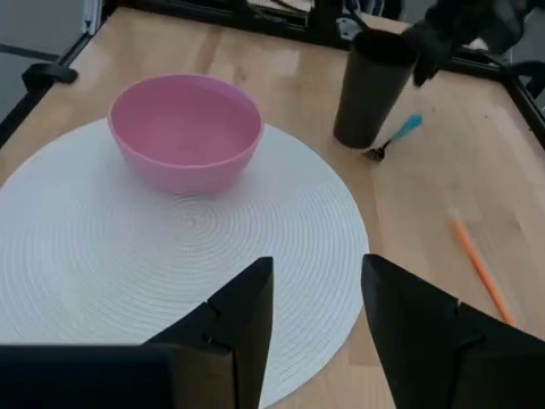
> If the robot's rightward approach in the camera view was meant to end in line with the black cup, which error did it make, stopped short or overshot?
stopped short
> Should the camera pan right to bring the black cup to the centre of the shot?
yes
